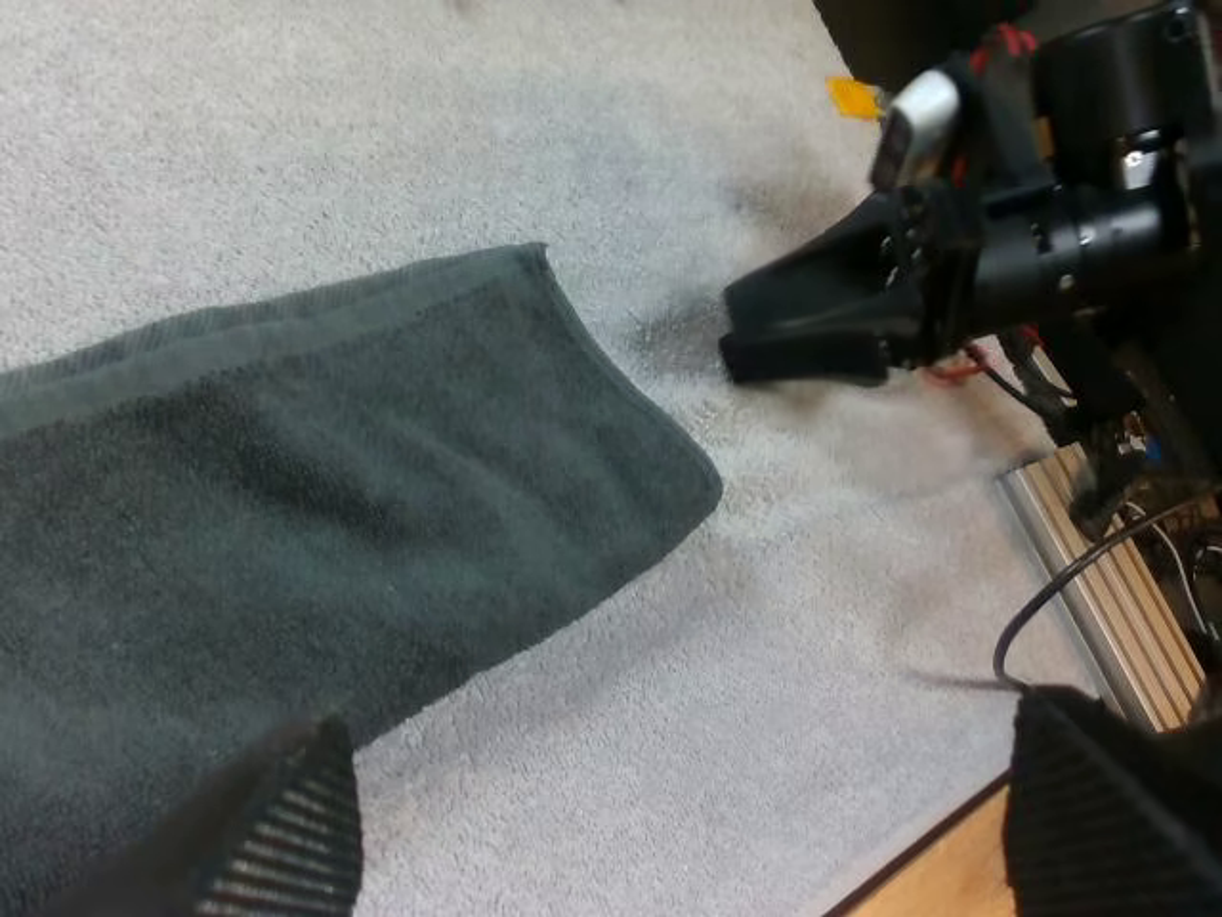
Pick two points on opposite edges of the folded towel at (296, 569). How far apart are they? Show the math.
Physical size ≈ 15.3 cm
Edges: (169, 319), (380, 735)
Apparent size = sqrt((380 - 169)^2 + (735 - 319)^2) = 466 px
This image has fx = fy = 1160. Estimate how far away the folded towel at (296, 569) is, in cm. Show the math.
Distance = focal length * physical size / apparent size = 1160 * 15.3 / 466 = 38.1 cm
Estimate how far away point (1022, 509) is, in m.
0.630
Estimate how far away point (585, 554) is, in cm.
44.6
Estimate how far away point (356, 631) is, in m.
0.376
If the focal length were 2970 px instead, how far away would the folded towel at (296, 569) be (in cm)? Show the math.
Distance = focal length * physical size / apparent size = 2970 * 15.3 / 466 = 97.5 cm
